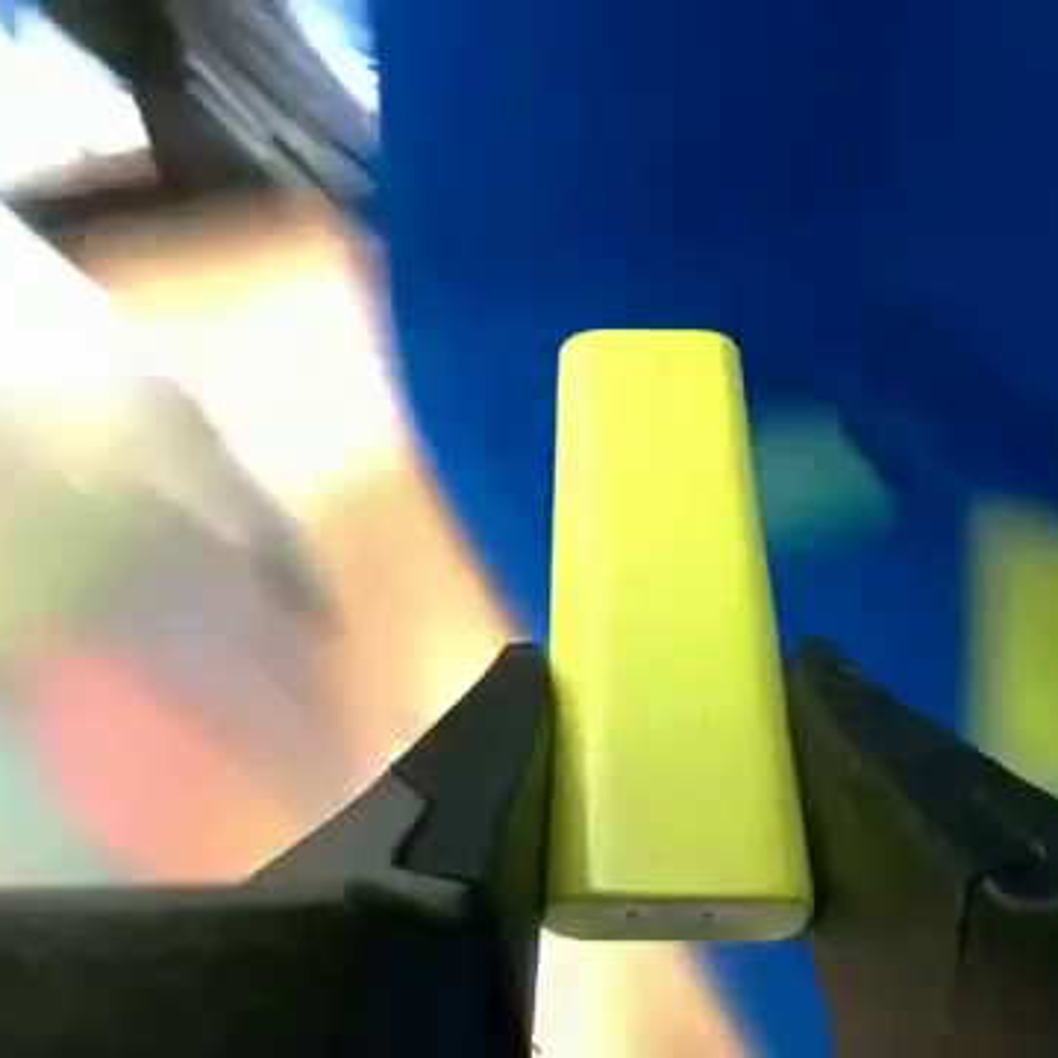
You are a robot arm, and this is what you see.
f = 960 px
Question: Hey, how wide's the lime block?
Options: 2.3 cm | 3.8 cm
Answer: 2.3 cm

